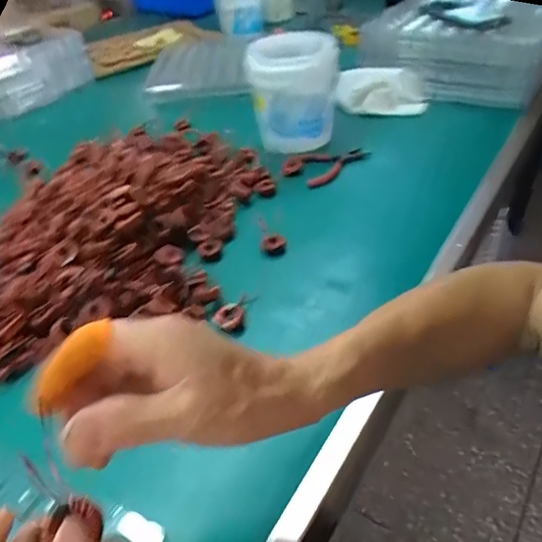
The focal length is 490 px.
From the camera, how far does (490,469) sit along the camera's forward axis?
1080 millimetres

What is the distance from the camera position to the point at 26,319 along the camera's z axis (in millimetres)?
448

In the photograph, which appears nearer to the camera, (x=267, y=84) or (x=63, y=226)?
(x=63, y=226)

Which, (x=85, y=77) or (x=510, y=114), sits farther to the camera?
(x=85, y=77)

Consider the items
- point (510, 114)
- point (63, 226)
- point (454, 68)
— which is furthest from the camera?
point (510, 114)

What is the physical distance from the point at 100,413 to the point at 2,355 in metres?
0.27

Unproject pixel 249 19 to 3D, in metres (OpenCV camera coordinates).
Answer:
(-0.049, -0.575, 1.125)

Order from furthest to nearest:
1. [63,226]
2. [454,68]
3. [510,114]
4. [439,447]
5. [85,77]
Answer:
[439,447] → [85,77] → [510,114] → [454,68] → [63,226]

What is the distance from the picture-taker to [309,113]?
2.273ft

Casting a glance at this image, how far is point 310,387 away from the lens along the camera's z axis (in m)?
0.27

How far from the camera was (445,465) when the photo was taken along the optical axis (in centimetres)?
108.5

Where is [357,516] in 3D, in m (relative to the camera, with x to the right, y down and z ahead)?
(0.176, 0.499, 1.002)

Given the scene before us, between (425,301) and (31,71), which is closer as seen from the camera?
(425,301)

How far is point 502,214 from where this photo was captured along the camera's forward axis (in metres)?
1.39

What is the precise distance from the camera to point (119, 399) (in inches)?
8.94

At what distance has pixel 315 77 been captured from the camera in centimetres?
67.9

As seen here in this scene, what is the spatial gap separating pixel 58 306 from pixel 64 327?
0.02 metres

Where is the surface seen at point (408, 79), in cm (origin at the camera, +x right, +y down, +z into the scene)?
(21.2, -29.5, 76.0)

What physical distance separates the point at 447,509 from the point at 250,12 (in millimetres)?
1171

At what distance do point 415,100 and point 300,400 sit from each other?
68.1 cm

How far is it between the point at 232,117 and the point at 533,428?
0.97 metres

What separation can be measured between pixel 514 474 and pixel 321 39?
0.98 meters

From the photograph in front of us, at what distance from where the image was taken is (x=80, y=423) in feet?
0.72
